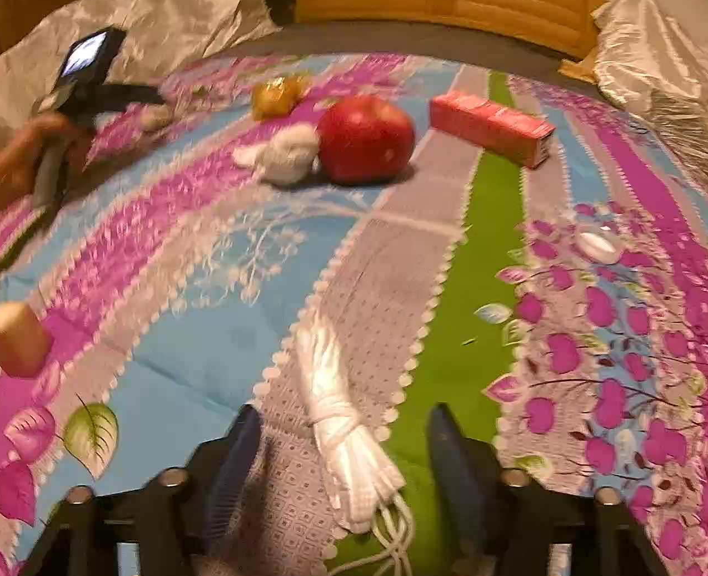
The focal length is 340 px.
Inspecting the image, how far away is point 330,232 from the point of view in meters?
0.207

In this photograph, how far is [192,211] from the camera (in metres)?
0.230

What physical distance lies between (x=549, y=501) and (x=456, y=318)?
107mm

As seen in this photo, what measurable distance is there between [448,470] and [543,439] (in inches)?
2.38

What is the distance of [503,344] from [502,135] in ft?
0.768

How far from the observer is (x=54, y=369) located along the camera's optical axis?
0.142 metres

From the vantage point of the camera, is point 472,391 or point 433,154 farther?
point 433,154

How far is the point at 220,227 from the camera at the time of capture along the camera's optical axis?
0.214 metres

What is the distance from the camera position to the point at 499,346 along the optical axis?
0.149 metres

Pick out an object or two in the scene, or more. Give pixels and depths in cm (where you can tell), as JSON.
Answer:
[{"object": "pink box", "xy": [492, 122], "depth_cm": 28.8}, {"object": "red apple", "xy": [365, 139], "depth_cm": 22.2}, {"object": "tan block", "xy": [14, 338]}, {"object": "white wad", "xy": [289, 153], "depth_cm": 22.6}]

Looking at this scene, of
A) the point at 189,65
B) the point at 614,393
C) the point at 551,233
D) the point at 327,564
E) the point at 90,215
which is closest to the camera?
the point at 327,564

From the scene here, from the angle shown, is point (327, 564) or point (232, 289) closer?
point (327, 564)

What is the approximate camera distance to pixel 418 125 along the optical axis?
34.5 cm

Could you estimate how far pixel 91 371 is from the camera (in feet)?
0.467

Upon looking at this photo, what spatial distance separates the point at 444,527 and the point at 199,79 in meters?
0.876

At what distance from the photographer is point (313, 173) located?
0.842ft

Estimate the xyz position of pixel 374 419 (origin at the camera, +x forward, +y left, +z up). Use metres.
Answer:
(0.129, -0.008, -0.052)

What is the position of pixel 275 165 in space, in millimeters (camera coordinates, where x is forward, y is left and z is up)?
(230, 55, 89)
